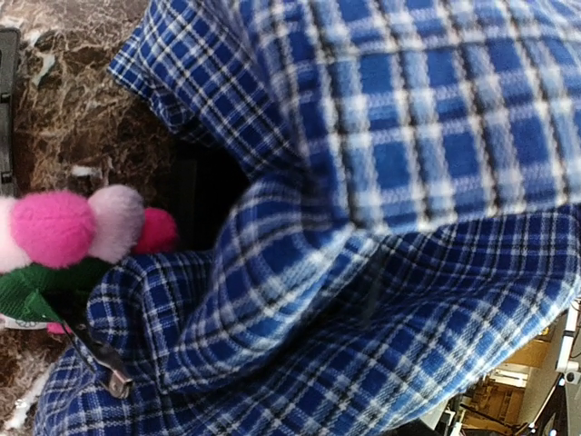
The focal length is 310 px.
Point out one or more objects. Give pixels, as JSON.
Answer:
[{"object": "shirt", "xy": [409, 182]}, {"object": "brooch", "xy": [67, 232]}]

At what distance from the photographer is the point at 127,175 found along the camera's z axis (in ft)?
0.34

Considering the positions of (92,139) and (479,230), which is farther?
(92,139)

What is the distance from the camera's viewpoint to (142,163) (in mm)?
107

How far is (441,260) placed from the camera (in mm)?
68

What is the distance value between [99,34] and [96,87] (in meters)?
0.02

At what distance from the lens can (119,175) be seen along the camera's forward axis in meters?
0.10

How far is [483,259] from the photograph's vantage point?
0.06m

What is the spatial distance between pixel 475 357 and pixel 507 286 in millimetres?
17

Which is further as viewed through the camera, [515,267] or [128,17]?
[128,17]

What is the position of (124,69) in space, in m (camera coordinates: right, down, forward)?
(-0.057, -0.051, 0.091)

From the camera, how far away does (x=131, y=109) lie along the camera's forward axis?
0.10 metres

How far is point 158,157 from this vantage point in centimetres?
11.2

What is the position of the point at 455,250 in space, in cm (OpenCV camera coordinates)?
(4.0, 0.8, 6.7)

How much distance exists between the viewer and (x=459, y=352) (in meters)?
0.05

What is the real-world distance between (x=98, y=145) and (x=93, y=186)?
0.047 ft

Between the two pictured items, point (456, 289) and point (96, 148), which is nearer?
point (456, 289)
